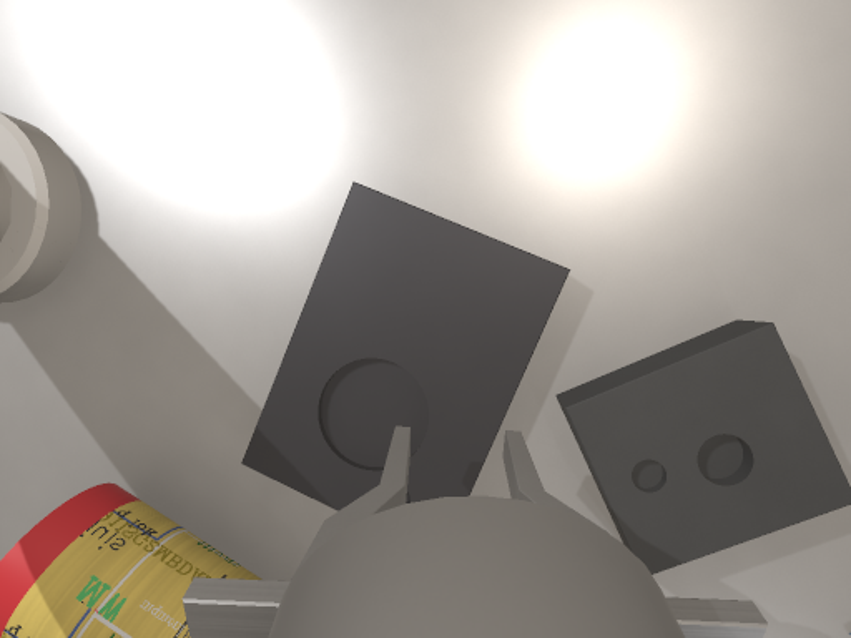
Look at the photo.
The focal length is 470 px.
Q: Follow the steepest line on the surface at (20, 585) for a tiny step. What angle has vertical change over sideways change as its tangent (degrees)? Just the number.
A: 23
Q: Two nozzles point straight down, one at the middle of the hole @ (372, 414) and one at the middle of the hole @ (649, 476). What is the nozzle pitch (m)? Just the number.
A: 0.11
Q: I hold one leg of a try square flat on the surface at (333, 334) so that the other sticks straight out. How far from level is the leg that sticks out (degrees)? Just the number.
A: 90
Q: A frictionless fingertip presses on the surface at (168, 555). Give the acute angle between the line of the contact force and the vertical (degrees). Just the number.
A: 82
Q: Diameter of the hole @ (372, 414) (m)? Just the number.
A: 0.05
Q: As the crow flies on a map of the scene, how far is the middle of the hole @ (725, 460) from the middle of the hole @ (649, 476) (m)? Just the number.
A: 0.03
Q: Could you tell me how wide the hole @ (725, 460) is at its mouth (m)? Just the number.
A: 0.02
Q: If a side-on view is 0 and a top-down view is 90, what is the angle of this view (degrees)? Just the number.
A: 82
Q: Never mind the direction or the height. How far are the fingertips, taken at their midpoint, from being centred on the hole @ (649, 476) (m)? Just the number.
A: 0.07
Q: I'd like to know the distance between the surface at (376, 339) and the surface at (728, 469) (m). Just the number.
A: 0.14
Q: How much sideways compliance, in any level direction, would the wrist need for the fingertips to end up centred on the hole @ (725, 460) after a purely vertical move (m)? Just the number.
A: 0.09
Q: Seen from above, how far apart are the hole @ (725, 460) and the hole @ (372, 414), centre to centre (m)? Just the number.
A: 0.13
